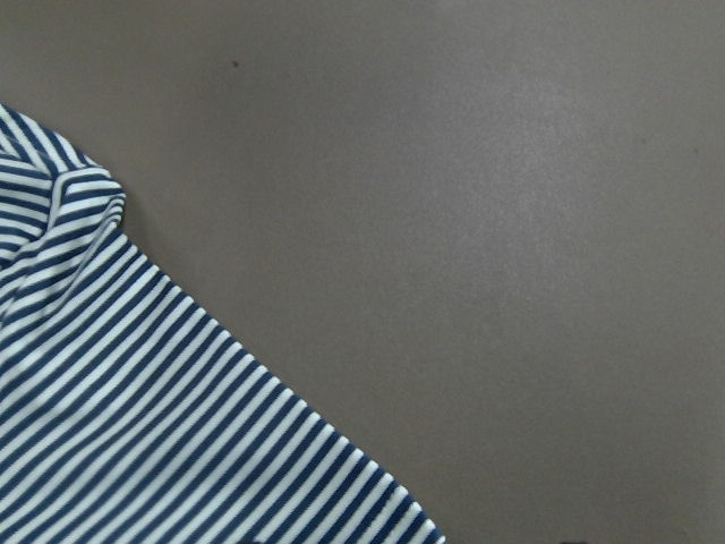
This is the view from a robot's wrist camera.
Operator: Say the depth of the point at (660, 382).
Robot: Maybe 18.6 cm.
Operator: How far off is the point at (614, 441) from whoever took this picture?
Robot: The camera is 18.1 cm from the point at (614, 441).
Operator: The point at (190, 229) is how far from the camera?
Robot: Estimated at 20.2 cm.
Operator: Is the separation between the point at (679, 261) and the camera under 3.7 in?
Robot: No
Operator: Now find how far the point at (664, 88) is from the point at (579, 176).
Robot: Looks like 5.6 cm.
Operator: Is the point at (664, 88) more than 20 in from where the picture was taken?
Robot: No
